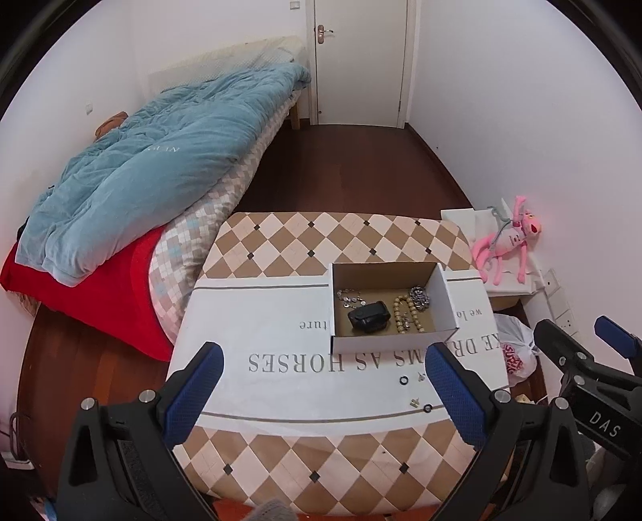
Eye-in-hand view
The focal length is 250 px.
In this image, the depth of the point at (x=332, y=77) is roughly 1729mm.
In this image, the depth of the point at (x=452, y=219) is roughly 917mm.
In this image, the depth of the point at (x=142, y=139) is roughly 782mm.
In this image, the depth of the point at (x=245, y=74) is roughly 1359mm.
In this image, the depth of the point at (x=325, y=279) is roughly 446mm.
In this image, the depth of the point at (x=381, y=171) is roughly 1552mm.
